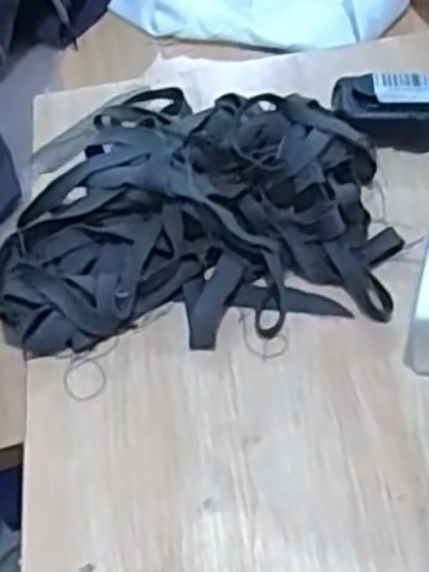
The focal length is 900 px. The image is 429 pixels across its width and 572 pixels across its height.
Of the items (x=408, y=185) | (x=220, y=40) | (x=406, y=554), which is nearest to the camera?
(x=406, y=554)

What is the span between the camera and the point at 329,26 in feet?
2.255

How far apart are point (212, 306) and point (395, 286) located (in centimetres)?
10.4

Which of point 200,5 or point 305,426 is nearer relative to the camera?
point 305,426

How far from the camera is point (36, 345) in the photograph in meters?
0.503

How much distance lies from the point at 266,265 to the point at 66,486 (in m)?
0.154

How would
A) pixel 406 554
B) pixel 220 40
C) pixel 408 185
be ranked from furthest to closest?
pixel 220 40 > pixel 408 185 > pixel 406 554

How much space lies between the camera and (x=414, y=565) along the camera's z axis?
426 millimetres

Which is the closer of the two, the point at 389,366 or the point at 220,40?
the point at 389,366

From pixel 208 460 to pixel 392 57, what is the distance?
30.8cm

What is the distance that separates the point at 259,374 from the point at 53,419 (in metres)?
0.109

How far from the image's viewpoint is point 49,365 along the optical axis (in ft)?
1.651

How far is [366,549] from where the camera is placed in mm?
432

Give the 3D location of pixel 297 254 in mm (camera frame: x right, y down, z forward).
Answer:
(47, -18, 508)

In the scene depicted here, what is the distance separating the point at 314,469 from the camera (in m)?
0.452

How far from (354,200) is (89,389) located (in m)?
0.179

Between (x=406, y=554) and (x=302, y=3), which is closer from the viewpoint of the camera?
(x=406, y=554)

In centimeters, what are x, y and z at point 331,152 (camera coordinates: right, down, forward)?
(6.7, -7.6, 50.7)

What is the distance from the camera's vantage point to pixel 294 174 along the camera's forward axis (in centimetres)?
50.6

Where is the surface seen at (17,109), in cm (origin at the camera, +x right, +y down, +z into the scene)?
(-14.9, -13.3, 67.3)

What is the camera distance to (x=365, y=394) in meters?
0.469

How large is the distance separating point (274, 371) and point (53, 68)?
0.339m

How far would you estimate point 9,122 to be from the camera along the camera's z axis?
2.198 ft
